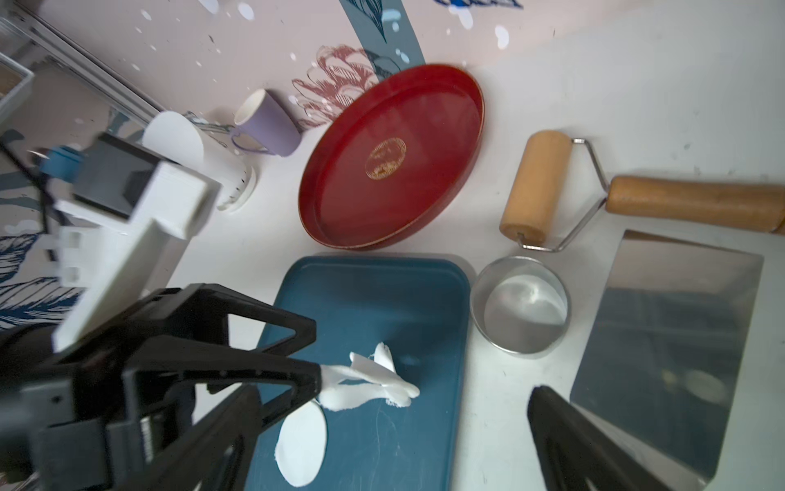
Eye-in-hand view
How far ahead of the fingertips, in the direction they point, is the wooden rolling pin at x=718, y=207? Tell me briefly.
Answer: 10.9 cm ahead.
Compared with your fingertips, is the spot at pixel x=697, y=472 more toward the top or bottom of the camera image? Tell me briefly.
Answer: The spot at pixel x=697, y=472 is closer to the bottom edge than the fingertips.
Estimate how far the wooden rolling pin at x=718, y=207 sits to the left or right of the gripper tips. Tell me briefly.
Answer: 21.0 cm to the right, more or less.
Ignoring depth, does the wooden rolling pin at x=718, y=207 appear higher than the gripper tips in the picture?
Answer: Yes.
